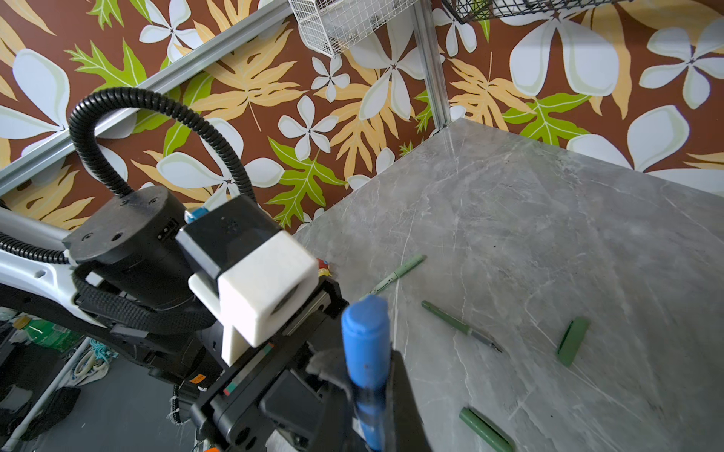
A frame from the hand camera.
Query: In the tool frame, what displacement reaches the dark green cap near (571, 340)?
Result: 25.0 cm right, 16.1 cm down, 14.6 cm forward
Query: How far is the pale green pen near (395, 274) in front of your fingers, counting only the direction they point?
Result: 31.5 cm
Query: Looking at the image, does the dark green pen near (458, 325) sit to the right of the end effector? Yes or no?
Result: Yes
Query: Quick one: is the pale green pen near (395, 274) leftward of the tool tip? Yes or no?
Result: No
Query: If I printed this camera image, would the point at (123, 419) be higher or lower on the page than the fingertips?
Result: Lower
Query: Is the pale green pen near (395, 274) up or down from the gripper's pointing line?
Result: Down
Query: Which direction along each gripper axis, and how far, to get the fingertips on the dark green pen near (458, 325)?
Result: 14.2 cm right, 19.6 cm down, 20.1 cm forward
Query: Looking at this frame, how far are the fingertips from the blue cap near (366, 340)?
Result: 3.8 cm
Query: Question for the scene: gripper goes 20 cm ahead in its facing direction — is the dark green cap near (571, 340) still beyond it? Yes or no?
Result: No
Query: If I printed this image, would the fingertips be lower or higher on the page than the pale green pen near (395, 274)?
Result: Lower
